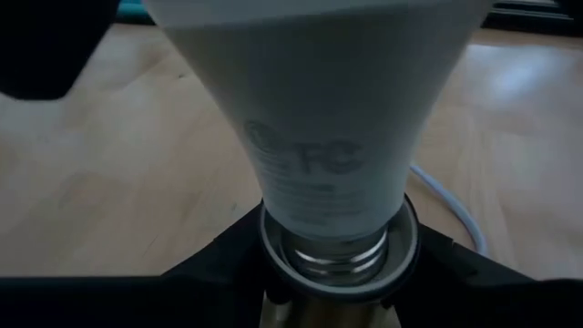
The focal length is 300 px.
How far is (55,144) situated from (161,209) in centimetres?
10.8

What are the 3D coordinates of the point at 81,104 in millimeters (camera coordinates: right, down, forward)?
(-173, -50, 241)

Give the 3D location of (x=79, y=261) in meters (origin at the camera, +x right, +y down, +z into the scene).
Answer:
(-0.103, 0.046, 0.142)

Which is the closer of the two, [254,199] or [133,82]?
[254,199]

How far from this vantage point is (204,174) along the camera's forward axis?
0.185m

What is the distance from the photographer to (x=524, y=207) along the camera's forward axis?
0.168 metres

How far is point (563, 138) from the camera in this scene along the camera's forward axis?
21.2 centimetres

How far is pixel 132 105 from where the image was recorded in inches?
9.45

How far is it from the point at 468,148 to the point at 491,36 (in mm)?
234

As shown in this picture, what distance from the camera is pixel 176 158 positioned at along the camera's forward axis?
19.5 centimetres

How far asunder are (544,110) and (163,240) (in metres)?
0.296

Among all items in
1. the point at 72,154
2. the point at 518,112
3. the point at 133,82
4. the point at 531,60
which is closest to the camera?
the point at 72,154

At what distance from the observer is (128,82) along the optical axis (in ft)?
0.875

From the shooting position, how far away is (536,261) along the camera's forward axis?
5.65 inches

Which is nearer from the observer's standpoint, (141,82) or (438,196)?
(438,196)

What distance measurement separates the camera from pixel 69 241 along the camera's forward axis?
0.491 ft

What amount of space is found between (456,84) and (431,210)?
0.523 ft

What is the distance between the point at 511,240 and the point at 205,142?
0.628ft

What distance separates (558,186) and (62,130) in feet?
1.105

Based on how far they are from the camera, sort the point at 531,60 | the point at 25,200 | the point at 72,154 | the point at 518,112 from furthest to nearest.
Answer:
the point at 531,60, the point at 518,112, the point at 72,154, the point at 25,200

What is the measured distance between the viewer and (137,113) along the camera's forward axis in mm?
233

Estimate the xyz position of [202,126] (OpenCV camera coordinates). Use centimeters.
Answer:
(-6.7, -3.0, 22.1)

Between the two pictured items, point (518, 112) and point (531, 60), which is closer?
point (518, 112)
